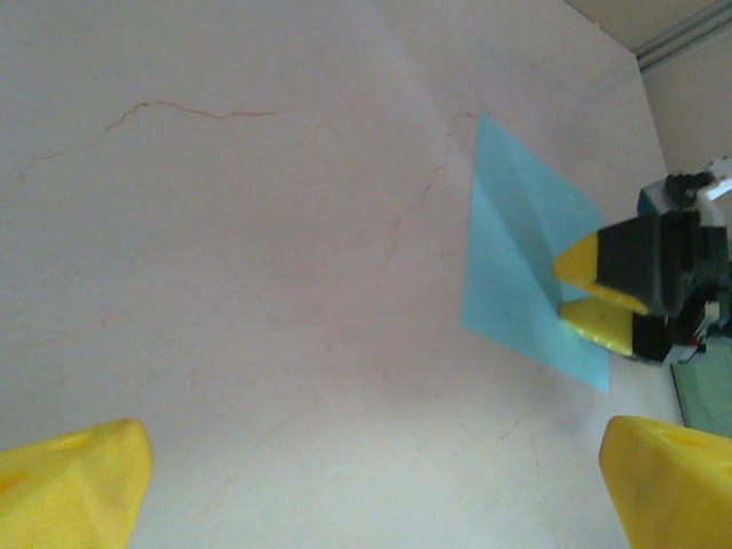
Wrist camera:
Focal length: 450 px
| the blue paper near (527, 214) side relative to gripper (left/right) | Right |
| fingertips to the blue paper along approach axis | 31 centimeters |
